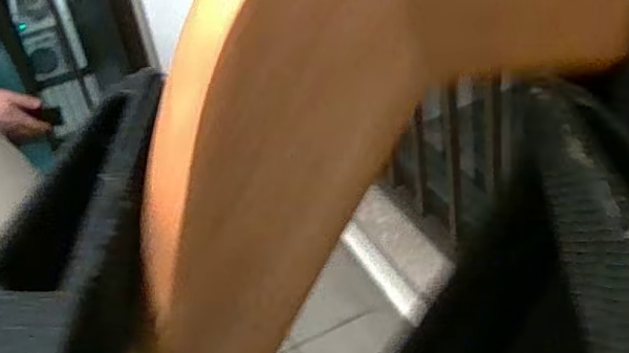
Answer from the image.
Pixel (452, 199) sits 137 cm from the camera.
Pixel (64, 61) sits 175 cm from the camera.
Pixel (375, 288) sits 172 cm from the camera.
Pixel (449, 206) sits 138 cm from the camera.
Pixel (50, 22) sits 169 cm from the camera.
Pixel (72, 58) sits 176 cm from the camera.
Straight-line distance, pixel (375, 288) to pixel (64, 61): 99 cm.
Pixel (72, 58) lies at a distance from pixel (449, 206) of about 105 cm.
